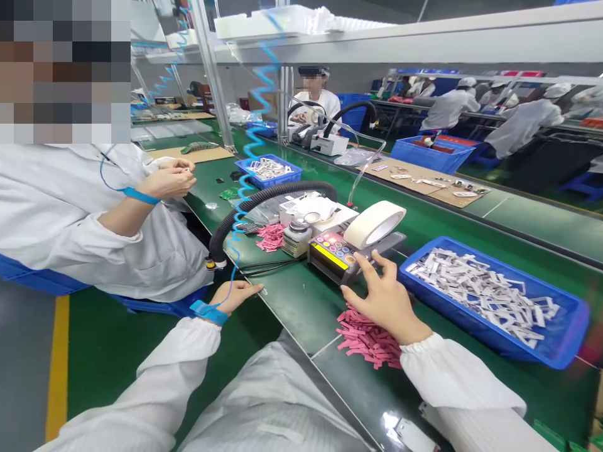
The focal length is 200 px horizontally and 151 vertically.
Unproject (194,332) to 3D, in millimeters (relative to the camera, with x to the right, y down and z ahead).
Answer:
(-162, 213, 293)

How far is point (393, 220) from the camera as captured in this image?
338mm

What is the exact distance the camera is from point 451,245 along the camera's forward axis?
0.463 metres

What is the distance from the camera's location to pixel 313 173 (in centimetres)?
128.7

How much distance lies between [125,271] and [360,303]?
70.7cm

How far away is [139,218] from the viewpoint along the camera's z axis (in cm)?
42.3

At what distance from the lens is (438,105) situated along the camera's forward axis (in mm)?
2941

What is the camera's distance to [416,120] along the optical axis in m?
4.588

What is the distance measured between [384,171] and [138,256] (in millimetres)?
1045

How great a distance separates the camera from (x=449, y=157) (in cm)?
165.5

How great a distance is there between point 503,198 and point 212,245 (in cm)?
112.2

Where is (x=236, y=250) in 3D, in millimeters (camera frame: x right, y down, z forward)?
(-166, 83, 497)

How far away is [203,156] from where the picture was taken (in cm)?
101.1

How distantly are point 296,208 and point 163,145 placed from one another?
4.073 feet

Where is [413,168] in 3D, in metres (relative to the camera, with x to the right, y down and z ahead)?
(0.551, -0.376, 0.976)

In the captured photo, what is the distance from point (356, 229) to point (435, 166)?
2064 mm

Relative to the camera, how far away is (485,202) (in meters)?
0.779

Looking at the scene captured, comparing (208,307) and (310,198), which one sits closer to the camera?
(208,307)

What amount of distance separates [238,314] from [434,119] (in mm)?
4165
